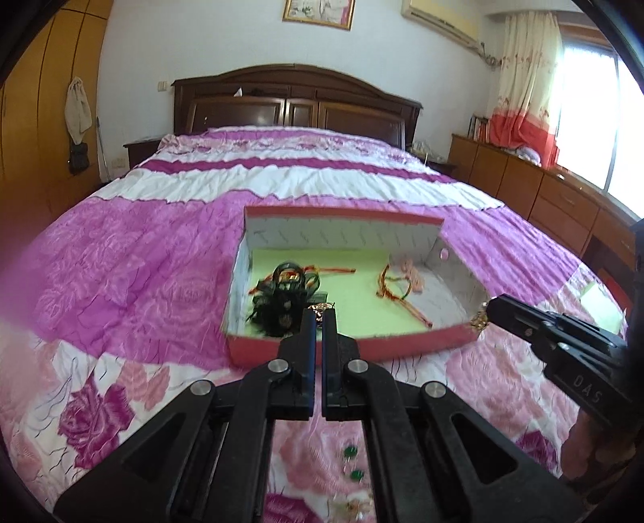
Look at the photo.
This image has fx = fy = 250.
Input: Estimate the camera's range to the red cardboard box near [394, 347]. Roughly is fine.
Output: ~20cm
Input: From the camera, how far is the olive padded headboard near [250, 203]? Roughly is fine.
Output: I can't see the olive padded headboard here.
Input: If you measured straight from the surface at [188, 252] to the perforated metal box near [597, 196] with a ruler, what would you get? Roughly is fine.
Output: No perforated metal box in view, so I can't say.
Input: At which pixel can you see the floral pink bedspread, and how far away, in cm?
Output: [121, 282], 23cm
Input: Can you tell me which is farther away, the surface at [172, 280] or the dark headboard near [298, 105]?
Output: the dark headboard near [298, 105]
